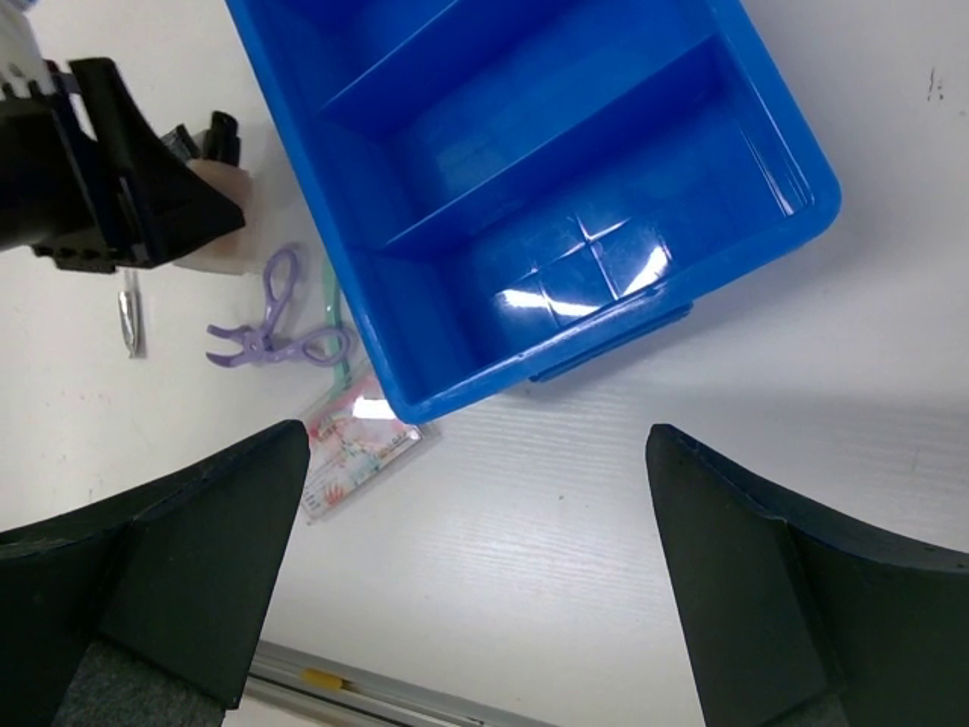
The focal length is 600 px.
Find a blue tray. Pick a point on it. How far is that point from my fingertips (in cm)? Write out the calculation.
Where the fingertips would meet: at (474, 435), depth: about 14.9 cm
Blue tray: at (533, 174), depth: about 28.8 cm
Forward = object depth - fingertip depth = 28.8 - 14.9 = 13.9 cm
Right of the fingertips: about 2.3 cm
Down from the fingertips: about -10.9 cm
Distance = sqrt(forward^2 + right^2 + down^2) = sqrt(13.9^2 + 2.3^2 + (-10.9)^2) = 17.8 cm
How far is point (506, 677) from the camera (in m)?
0.352
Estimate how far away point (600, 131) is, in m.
0.272
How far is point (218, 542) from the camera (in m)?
0.103
